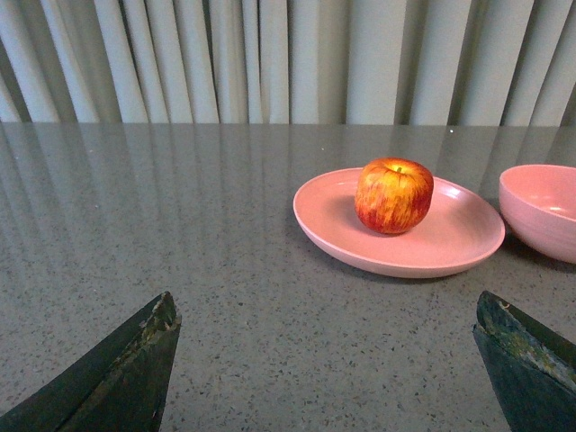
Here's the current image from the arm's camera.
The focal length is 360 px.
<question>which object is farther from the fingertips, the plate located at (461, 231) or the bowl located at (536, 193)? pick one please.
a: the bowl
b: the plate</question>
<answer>a: the bowl</answer>
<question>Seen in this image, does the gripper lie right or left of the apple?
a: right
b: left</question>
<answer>b: left</answer>
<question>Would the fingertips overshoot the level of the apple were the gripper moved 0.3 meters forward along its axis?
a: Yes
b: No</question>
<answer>a: Yes</answer>
